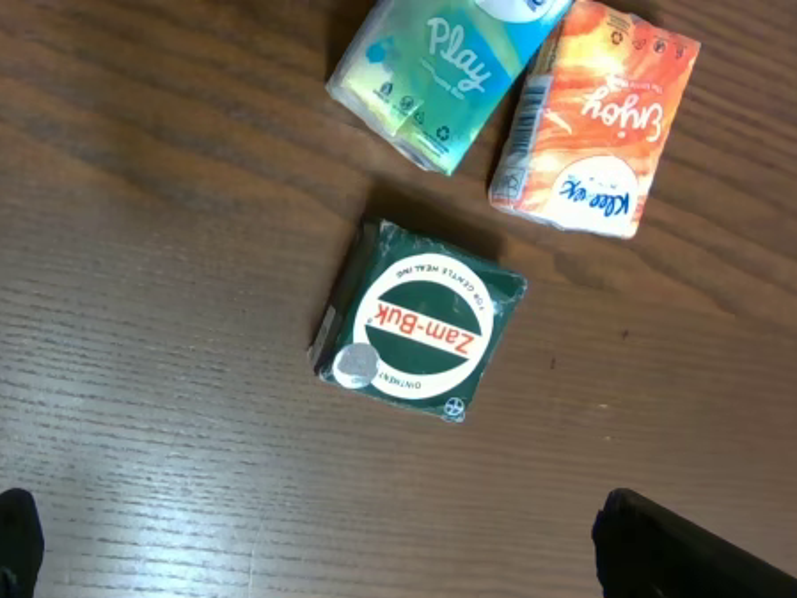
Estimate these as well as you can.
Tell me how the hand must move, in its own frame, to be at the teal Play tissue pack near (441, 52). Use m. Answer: Right 0.041 m / up 0.069 m / forward 0.129 m
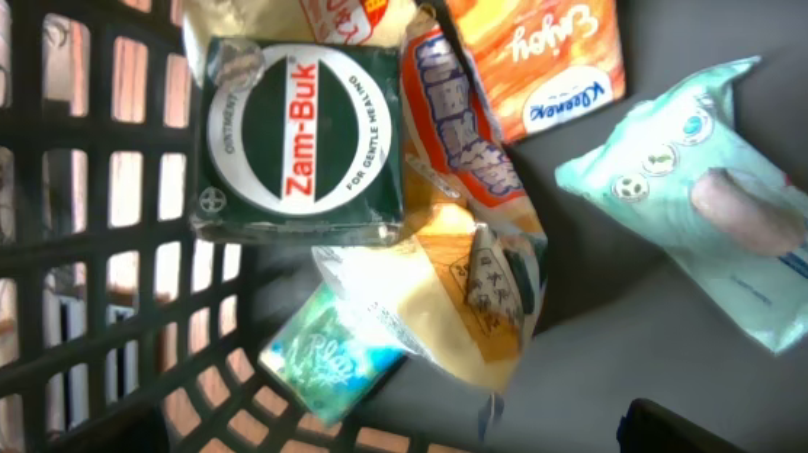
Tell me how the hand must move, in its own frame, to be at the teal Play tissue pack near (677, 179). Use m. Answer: Right 0.119 m / up 0.019 m / forward 0.116 m
